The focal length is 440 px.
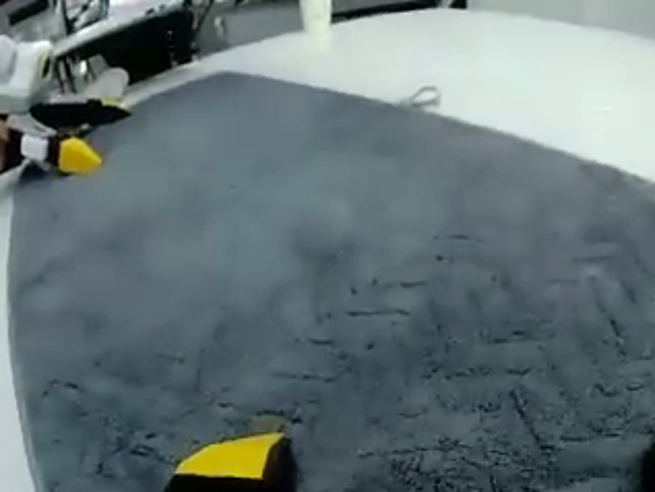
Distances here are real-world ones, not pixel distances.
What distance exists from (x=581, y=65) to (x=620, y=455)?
52.6 cm

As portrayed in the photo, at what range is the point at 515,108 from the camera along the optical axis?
1.099 feet

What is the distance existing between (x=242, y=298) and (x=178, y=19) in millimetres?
742

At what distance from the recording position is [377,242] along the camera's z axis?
0.20m

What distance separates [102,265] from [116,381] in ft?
0.31

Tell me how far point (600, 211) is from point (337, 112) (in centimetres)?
23.9

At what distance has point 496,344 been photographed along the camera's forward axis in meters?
0.14

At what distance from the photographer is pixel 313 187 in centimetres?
25.9

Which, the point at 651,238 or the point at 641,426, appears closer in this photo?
the point at 641,426

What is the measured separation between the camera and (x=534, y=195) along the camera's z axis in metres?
0.21

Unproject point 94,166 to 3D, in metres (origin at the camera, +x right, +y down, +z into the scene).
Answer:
(-0.229, -0.072, 0.373)

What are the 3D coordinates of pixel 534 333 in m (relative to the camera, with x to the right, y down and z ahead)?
(0.072, 0.032, 0.141)

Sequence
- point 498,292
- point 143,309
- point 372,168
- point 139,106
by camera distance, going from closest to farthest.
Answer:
1. point 498,292
2. point 143,309
3. point 372,168
4. point 139,106

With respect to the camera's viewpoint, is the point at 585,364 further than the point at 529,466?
Yes

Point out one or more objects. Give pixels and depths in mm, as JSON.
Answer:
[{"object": "towel", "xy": [432, 313], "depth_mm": 160}]

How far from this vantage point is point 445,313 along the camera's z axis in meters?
0.16

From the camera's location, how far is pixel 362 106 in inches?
14.70

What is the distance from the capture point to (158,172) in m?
0.33
